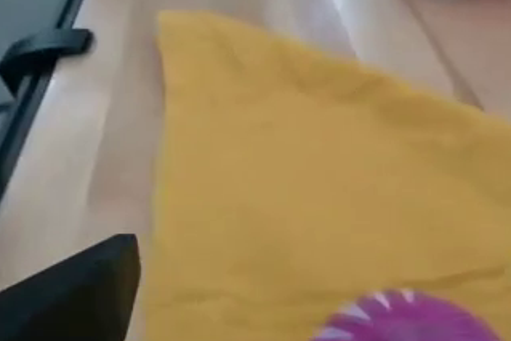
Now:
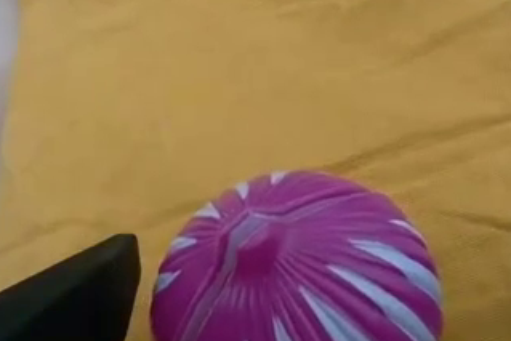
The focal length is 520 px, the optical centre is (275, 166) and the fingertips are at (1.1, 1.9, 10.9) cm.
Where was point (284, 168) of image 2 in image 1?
[399, 277]
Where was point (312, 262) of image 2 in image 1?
out of view
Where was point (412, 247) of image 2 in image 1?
out of view
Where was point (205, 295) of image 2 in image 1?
out of view
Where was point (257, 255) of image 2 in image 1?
out of view
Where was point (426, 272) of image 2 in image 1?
out of view
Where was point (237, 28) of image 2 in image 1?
[357, 147]
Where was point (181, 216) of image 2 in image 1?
[317, 305]
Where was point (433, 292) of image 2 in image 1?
out of view
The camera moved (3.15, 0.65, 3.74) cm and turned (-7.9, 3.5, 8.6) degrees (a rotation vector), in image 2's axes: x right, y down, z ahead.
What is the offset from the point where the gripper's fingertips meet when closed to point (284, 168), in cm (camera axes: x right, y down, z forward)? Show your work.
Same point in image 1: (399, 277)
Lens distortion: small
Corrected for the turn = (399, 277) rotated by (7.9, -3.5, -8.6) degrees = (374, 186)
Parallax in x = 374 − 284 = 90 px
Pixels from centre = 374 − 275 = 99 px
Depth = (focal length × move right − pixels from centre × move ahead) ÷ parallax = (520 × 3.15 − 99 × 3.74) ÷ 90 = (1638 − 370.26) ÷ 90 = 1267.74 ÷ 90 = 14.1 cm
Right of the camera = (x − centre x) × depth ÷ focal length = (284 − 275) × 14.1 ÷ 520 = 0.2 cm
Down from the camera = (y − centre y) × depth ÷ focal length = (168 − 166) × 14.1 ÷ 520 = 0.1 cm
Offset = (right, down, depth) − fingertips = (0.2, 0.1, 14.1) − (1.1, 1.9, 10.9) = (-0.9, -1.8, 3.2) cm
Between the fingers? no
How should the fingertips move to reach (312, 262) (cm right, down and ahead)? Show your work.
Same point in image 1: out of view, so can't triangulate
Depth by eye ≈ 8.8 cm
Right of the camera = (x − centre x) × depth ÷ focal length = (312 − 275) × 8.8 ÷ 520 = 0.6 cm
Down from the camera = (y − centre y) × depth ÷ focal length = (262 − 166) × 8.8 ÷ 520 = 1.6 cm
Offset = (right, down, depth) − fingertips = (0.6, 1.6, 8.8) − (1.1, 1.9, 10.9) = (-0.5, -0.3, -2.1) cm
Between the fingers? yes
